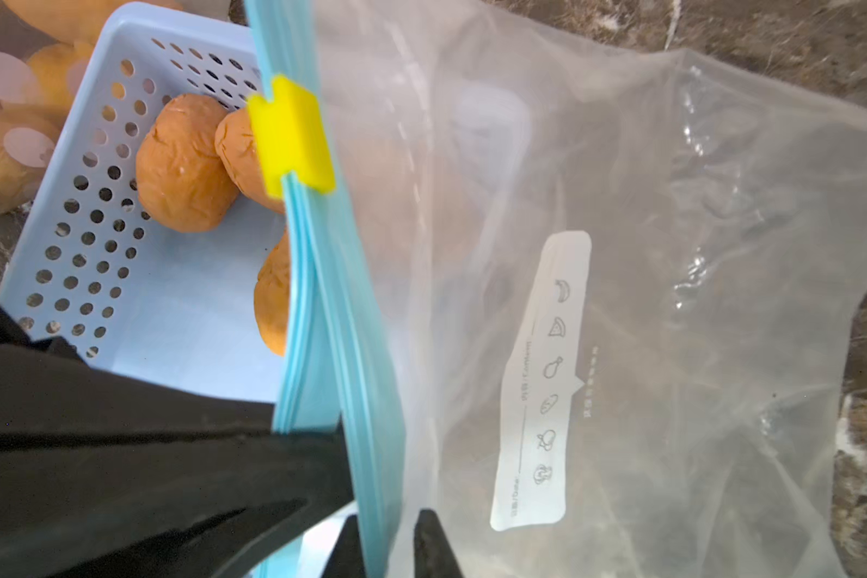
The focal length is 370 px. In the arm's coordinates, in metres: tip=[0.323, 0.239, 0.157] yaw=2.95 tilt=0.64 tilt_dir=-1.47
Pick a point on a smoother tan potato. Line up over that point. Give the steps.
Smoother tan potato: pixel (186, 189)
Going straight down, the gripper lands at: (392, 533)
Gap right in the picture ≈ -0.156 m
Gap up in the picture ≈ 0.149 m
Picture right, in the arm's axes = (cos(yaw), sin(yaw)) = (cos(2.95), sin(2.95)) = (-0.982, 0.190)
Picture up, in the arm's axes = (-sin(yaw), cos(yaw)) = (-0.190, -0.982)
Move = gap right · picture right + gap up · picture up = -0.156 · (-0.982, 0.190) + 0.149 · (-0.190, -0.982) = (0.125, -0.176) m
Goal = tip + move = (0.323, 0.239) + (0.125, -0.176) = (0.448, 0.063) m
Distance to move = √(0.125² + (-0.176)²) = 0.216 m
Lined up before moving (within 0.02 m)? 0.216 ≥ 0.02, so no
